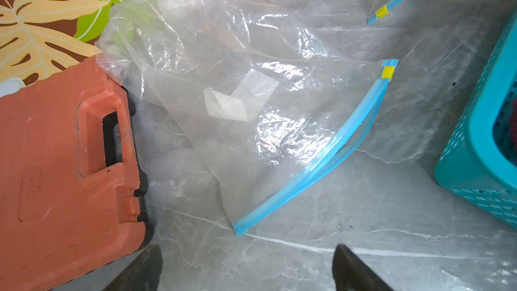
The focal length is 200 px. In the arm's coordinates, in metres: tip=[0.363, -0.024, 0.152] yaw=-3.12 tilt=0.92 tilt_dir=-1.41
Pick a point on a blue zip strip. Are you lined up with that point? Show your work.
Blue zip strip: pixel (319, 167)
Going straight down, the gripper lands at: (267, 249)
Error right in the picture ≈ 0.056 m
Error up in the picture ≈ 0.069 m
Picture right, in the arm's axes = (cos(yaw), sin(yaw)) = (cos(-3.12), sin(-3.12)) = (-1.000, -0.022)
Picture up, in the arm's axes = (-sin(yaw), cos(yaw)) = (0.022, -1.000)
Move = error right × picture right + error up × picture up = 0.056 × (-1.000, -0.022) + 0.069 × (0.022, -1.000) = (-0.054, -0.070) m
Target = tip + move = (0.363, -0.024) + (-0.054, -0.070) = (0.309, -0.094) m
Length of the move = √((-0.054)² + (-0.070)²) = 0.088 m
Lined up (within 0.02 m)? 0.088 ≥ 0.02, so no
